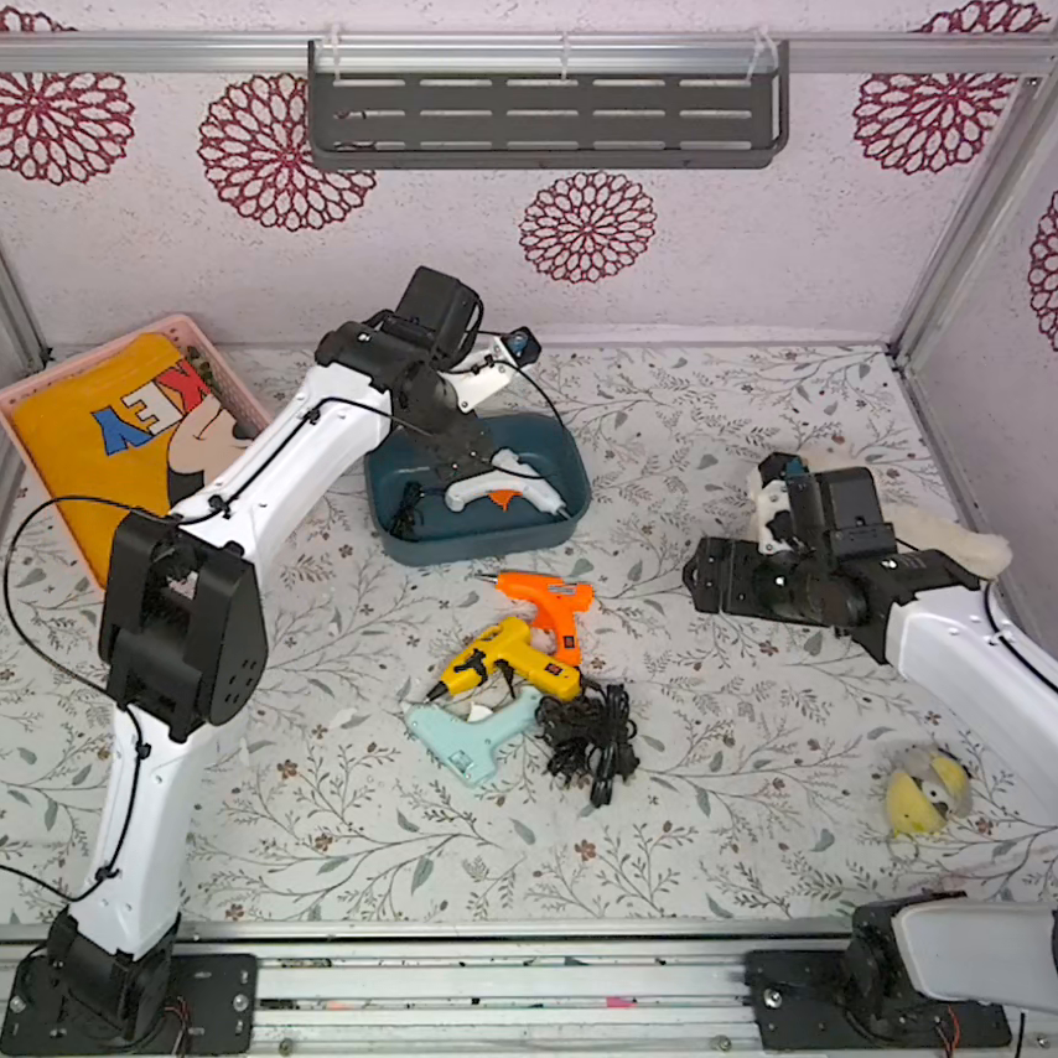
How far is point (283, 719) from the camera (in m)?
0.917
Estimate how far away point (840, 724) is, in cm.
91.1
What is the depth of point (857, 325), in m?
1.268
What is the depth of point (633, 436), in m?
1.156
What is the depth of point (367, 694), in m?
0.934
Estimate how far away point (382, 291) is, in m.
1.212
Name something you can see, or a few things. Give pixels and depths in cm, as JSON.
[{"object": "mint green hot glue gun", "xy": [467, 746], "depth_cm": 87.8}, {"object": "black cord of white gun", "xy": [404, 528], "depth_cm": 102.6}, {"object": "orange hot glue gun", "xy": [556, 602], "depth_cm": 97.9}, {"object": "yellow hot glue gun", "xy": [507, 646], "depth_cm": 94.0}, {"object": "black bundled power cords", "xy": [590, 737], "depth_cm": 87.4}]
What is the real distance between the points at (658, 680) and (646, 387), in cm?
41.2
